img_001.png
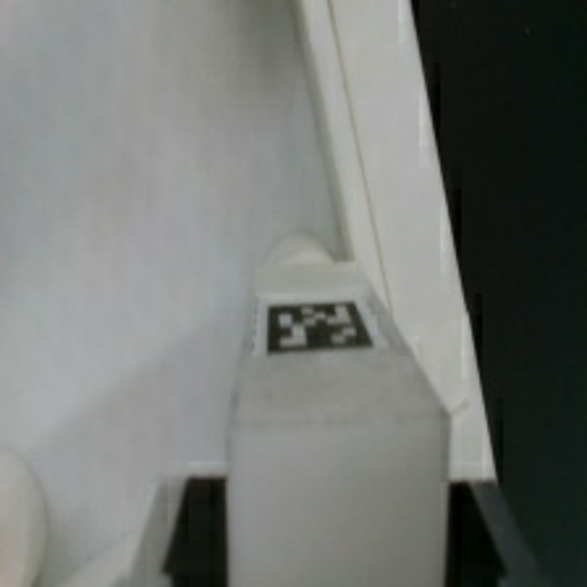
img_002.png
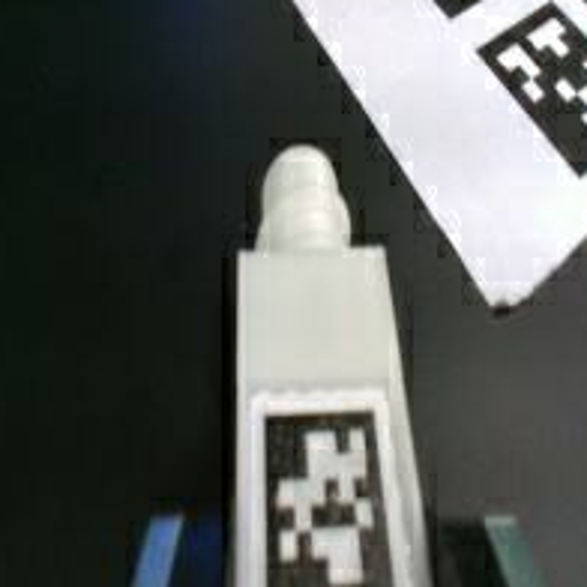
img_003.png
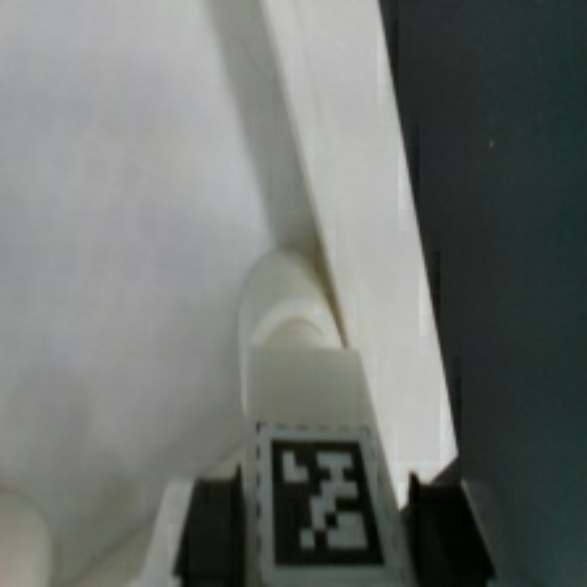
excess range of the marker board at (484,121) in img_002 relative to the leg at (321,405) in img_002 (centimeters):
9.3
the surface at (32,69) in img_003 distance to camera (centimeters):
12.3
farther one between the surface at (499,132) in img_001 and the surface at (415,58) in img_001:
surface at (499,132) in img_001
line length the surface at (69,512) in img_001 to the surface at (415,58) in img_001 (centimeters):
14.6
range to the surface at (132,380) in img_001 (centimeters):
14.8
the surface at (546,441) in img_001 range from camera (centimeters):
16.0
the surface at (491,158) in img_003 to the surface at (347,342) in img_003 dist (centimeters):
7.4
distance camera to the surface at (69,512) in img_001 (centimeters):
15.2
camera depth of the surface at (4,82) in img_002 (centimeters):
16.2
